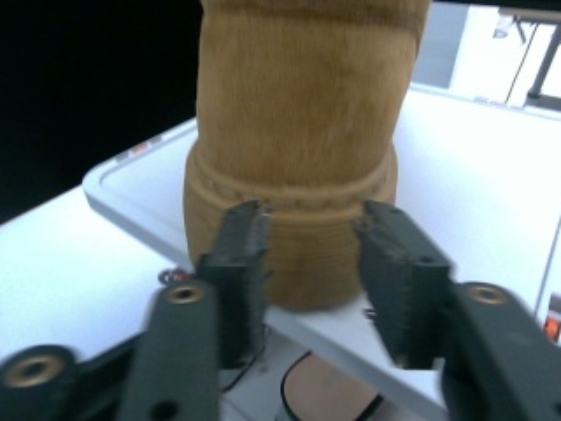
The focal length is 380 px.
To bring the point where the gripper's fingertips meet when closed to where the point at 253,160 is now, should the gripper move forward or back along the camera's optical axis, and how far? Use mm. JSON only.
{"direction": "forward", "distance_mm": 24}

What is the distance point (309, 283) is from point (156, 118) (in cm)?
149.1

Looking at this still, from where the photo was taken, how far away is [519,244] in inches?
6.57

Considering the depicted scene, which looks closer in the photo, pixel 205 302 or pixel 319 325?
pixel 205 302

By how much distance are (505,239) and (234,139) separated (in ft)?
0.42

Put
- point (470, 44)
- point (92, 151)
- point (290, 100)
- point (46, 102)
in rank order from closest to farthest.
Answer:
point (290, 100) < point (46, 102) < point (92, 151) < point (470, 44)

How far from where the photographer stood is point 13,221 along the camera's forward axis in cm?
46.3

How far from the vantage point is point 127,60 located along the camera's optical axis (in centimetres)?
128.5

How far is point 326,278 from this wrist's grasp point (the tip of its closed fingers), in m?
0.03

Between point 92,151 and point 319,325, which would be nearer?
point 319,325

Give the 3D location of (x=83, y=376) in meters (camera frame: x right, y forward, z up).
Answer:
(-0.032, 0.061, -0.027)

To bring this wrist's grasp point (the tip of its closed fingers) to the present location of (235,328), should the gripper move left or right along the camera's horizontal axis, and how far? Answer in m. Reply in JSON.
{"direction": "left", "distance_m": 0.017}

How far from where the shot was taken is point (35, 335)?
13.19 inches

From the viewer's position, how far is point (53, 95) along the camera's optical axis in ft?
3.59

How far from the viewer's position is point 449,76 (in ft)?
4.79

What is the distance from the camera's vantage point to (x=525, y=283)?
0.15 meters

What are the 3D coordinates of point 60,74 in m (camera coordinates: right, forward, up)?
(-0.640, 1.096, 0.396)

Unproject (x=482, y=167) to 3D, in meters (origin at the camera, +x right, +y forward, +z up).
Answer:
(0.116, 0.219, 0.025)

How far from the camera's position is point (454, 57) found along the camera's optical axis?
1.42 meters

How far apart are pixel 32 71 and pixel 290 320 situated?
3.891 ft

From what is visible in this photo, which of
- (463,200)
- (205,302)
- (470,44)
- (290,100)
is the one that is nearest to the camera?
(205,302)

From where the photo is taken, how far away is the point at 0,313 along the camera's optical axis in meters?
0.36

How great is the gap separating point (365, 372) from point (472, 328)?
0.08 m

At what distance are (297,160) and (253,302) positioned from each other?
66 mm

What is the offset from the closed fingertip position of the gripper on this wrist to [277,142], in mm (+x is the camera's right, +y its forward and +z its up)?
(-9, 19, 30)

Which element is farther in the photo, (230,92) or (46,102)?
(46,102)

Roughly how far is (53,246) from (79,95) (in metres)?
0.92
